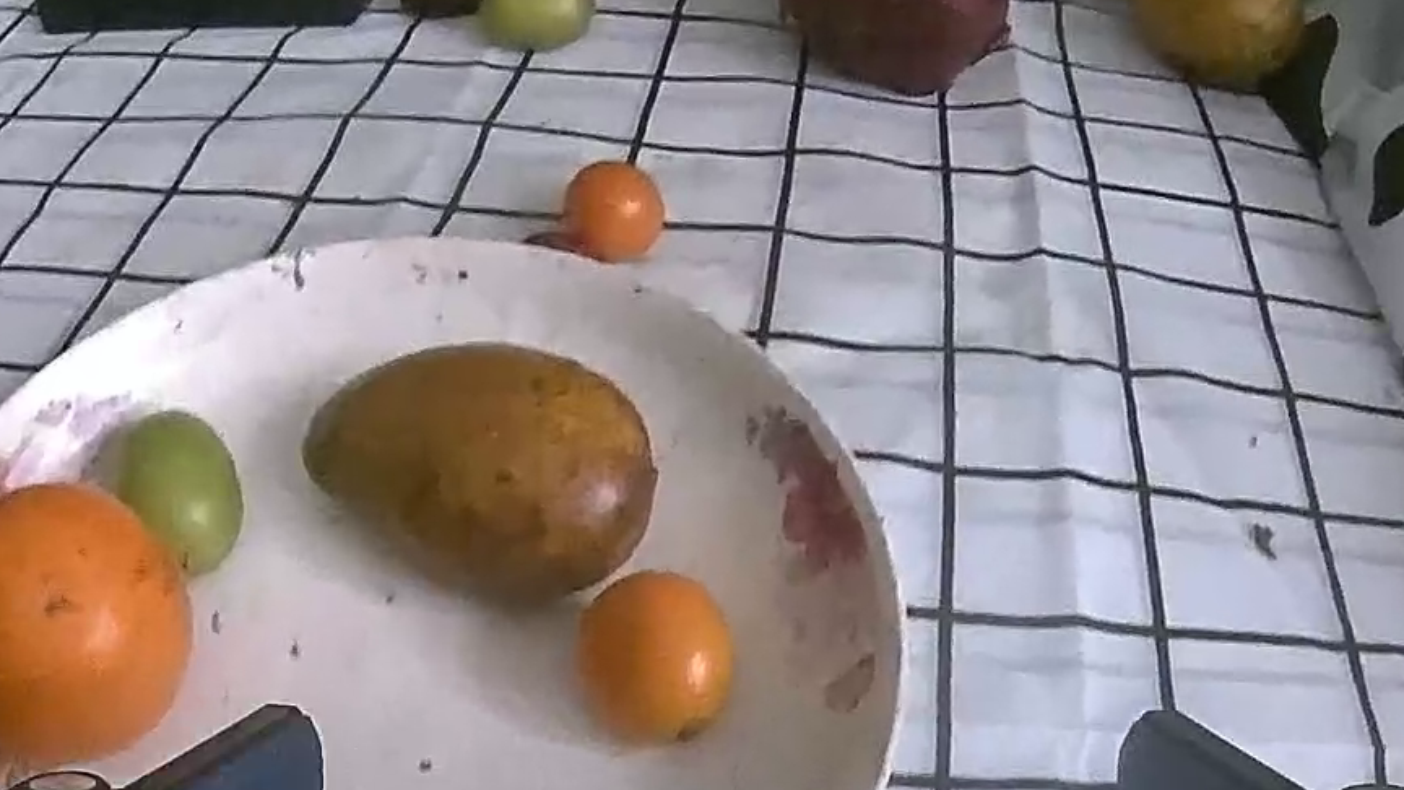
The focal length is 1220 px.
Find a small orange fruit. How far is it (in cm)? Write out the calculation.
Location: (615, 208)
Opposite edges: (564, 195), (664, 230)
Apparent size = √((664 − 564)² + (230 − 195)²) = 106 px
Physical size ≈ 2.8 cm
Distance = focal length × physical size / apparent size = 1220 × 2.8 / 106 = 32.2 cm
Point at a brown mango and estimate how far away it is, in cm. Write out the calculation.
Location: (481, 473)
Opposite edges: (443, 583), (522, 346)
Apparent size = √((522 − 443)² + (583 − 346)²) = 250 px
Physical size ≈ 4.9 cm
Distance = focal length × physical size / apparent size = 1220 × 4.9 / 250 = 23.9 cm
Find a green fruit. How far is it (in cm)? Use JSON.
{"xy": [181, 490], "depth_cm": 23.1}
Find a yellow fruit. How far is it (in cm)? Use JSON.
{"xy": [1216, 5], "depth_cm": 37.6}
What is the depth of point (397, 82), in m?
0.386
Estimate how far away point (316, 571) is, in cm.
24.4
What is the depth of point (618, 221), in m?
0.312
